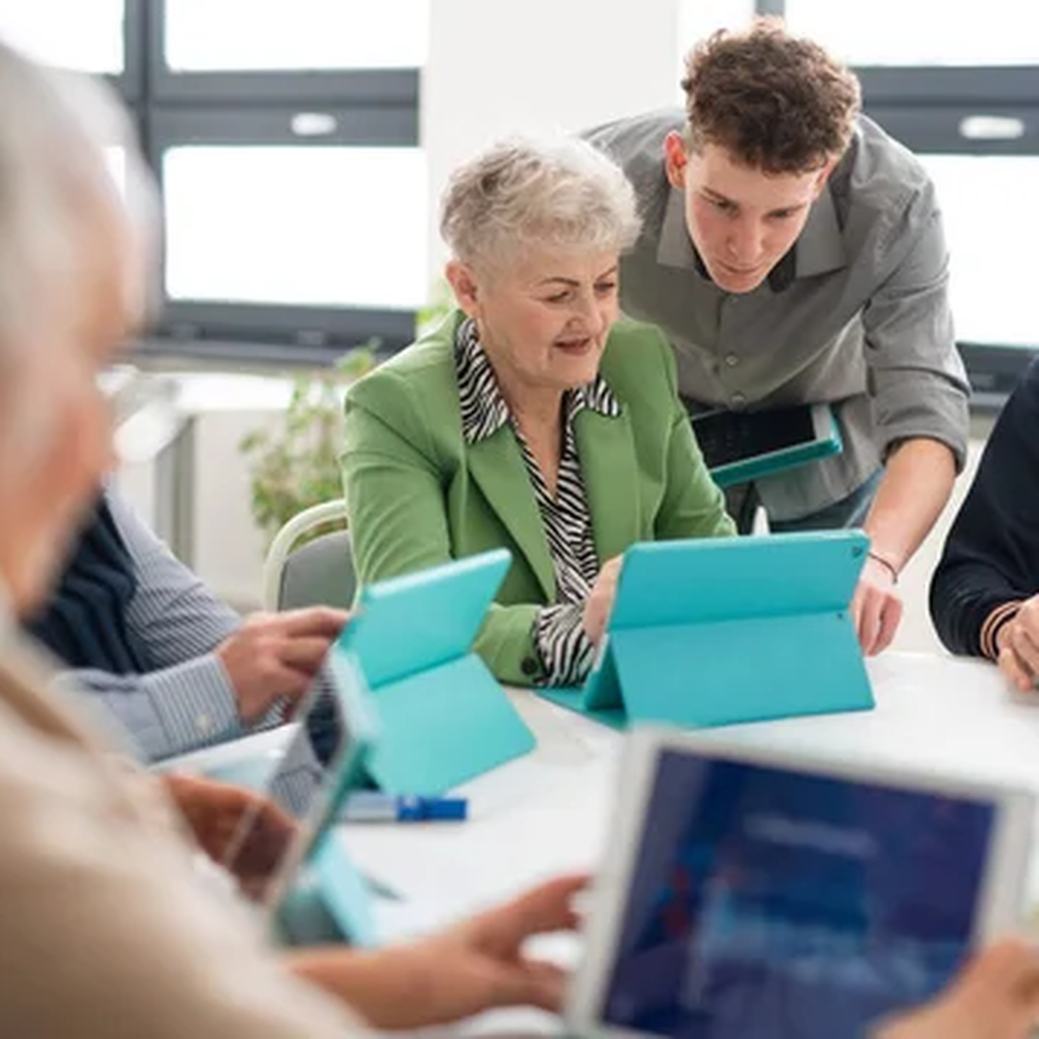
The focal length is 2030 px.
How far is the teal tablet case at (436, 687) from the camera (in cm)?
187.6
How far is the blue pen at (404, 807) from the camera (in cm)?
178.7
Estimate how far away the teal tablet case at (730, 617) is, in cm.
215.0
